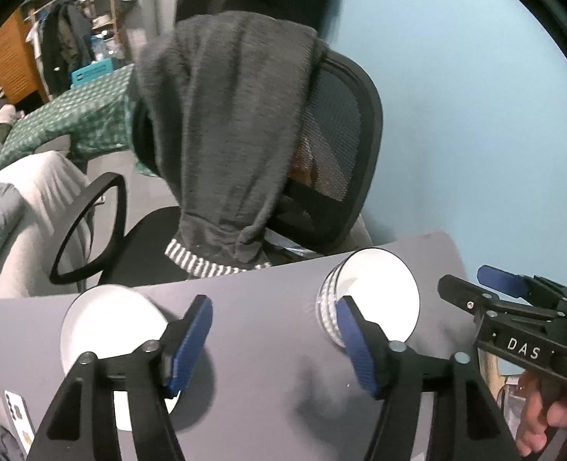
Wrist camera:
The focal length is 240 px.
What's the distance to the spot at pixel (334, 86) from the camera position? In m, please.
approximately 0.257 meters

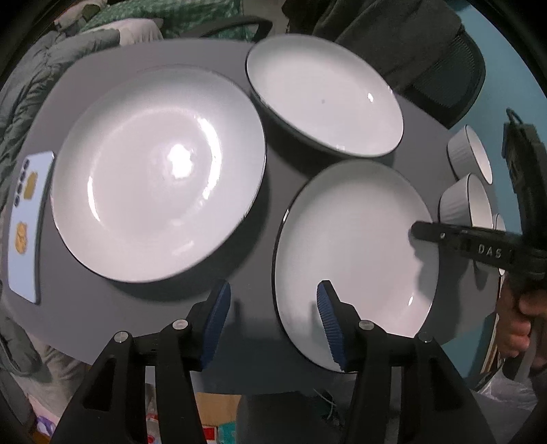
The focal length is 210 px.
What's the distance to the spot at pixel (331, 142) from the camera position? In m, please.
approximately 0.165 meters

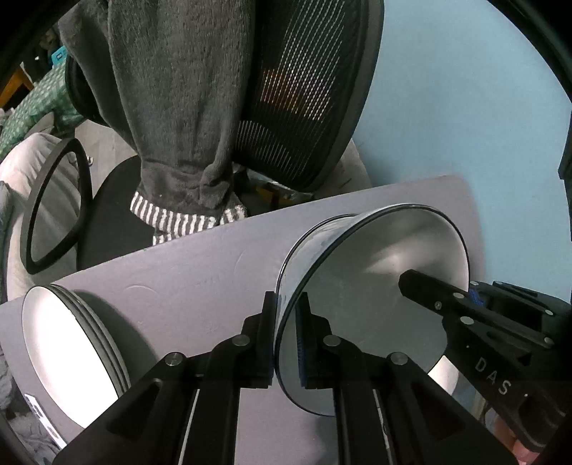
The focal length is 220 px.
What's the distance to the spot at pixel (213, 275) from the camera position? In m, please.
approximately 0.184 meters

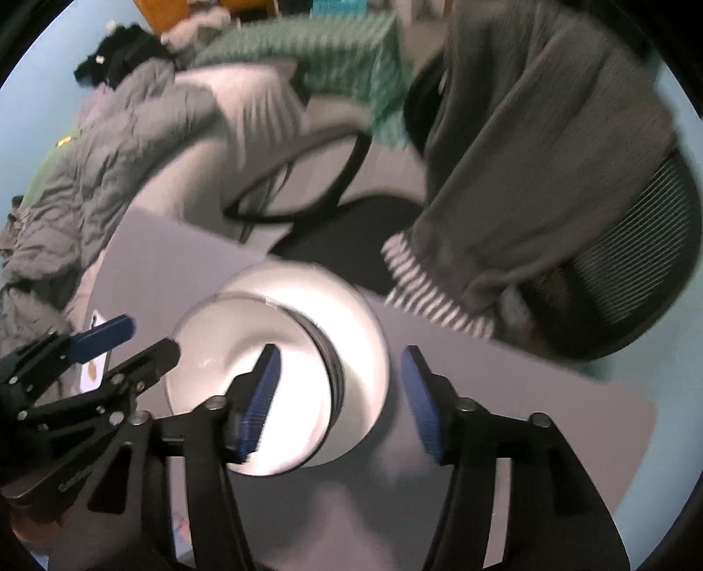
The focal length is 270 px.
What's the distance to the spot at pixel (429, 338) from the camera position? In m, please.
approximately 0.237 meters

